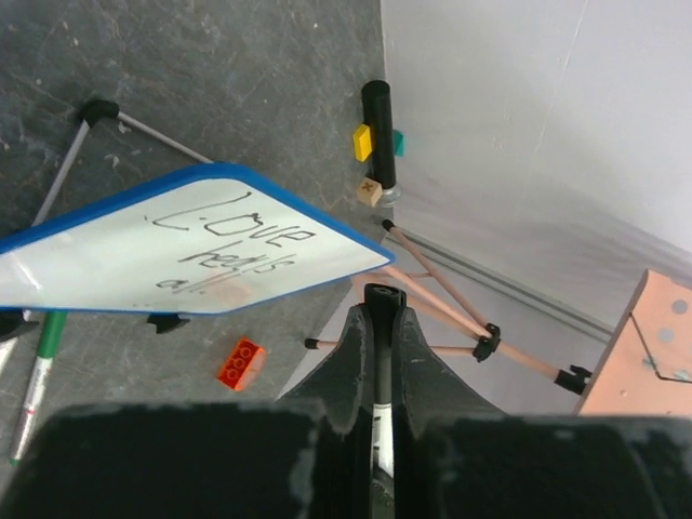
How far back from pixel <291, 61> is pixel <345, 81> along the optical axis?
10.5 centimetres.
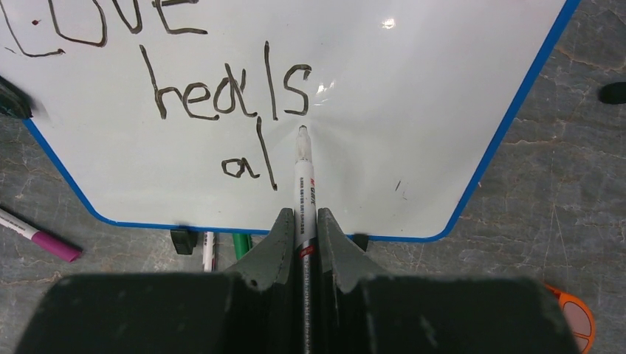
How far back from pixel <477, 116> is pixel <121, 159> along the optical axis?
3.5 centimetres.
